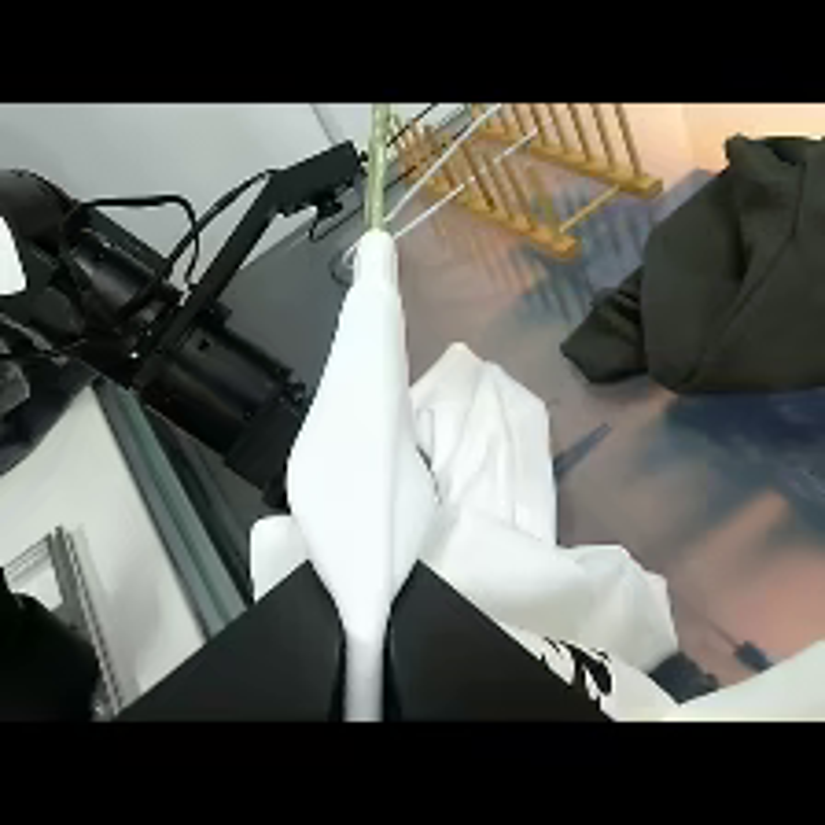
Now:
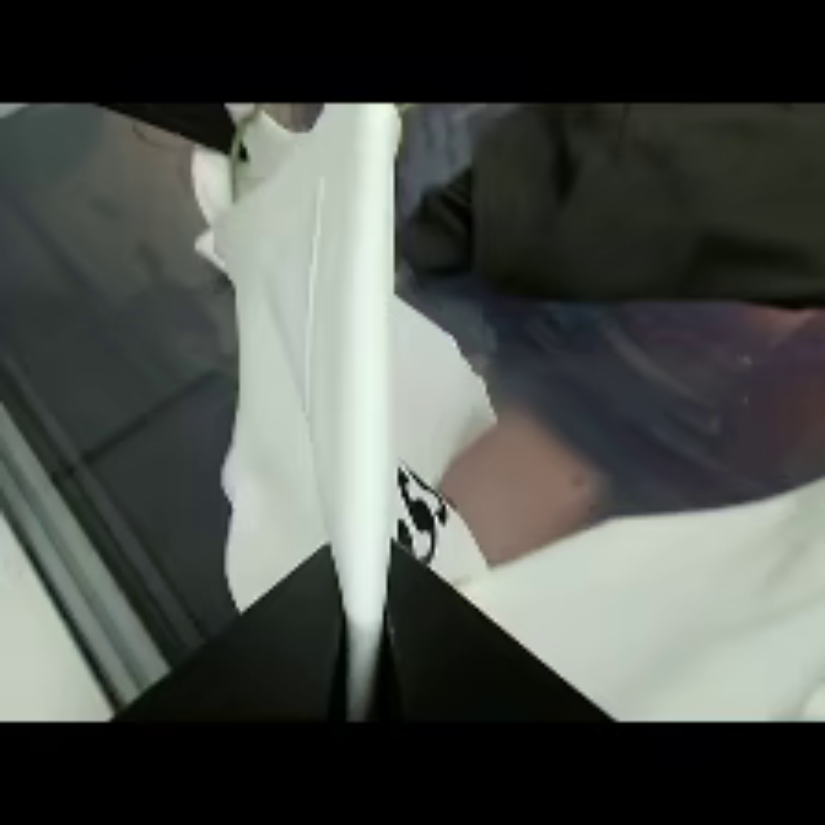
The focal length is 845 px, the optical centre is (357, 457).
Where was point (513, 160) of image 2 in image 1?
[684, 252]
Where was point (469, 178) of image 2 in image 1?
[639, 278]
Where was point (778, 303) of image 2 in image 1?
out of view
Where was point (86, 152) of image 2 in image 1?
[285, 306]
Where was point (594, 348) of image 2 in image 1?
[791, 440]
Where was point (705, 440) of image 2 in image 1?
out of view
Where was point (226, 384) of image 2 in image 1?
hidden
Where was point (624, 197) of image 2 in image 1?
[807, 273]
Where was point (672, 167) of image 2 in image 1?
out of view
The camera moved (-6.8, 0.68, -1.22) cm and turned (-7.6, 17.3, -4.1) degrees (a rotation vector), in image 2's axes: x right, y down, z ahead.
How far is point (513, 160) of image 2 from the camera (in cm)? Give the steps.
Match in image 1: (684, 252)
Lens distortion: small
Corrected for the turn = (684, 252) rotated by (7.6, -17.3, 4.1) degrees = (438, 162)
Disparity in x = 438 - 513 = -75 px
Pixels from centre = 438 - 357 = 81 px
Depth = (focal length * move right - pixels from centre * move ahead) / disparity = (845 * (-6.8) - 81 * (-1.22)) / (-75) = (-5746 - (-98.82)) / (-75) = -5647.18 / (-75) = 75.3 cm
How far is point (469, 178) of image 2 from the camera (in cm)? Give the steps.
Match in image 1: (639, 278)
Lens distortion: small
Corrected for the turn = (639, 278) rotated by (7.6, -17.3, 4.1) degrees = (395, 181)
Disparity in x = 395 - 469 = -74 px
Pixels from centre = 395 - 357 = 38 px
Depth = (focal length * move right - pixels from centre * move ahead) / disparity = (845 * (-6.8) - 38 * (-1.22)) / (-74) = (-5746 - (-46.36)) / (-74) = -5699.64 / (-74) = 77.0 cm
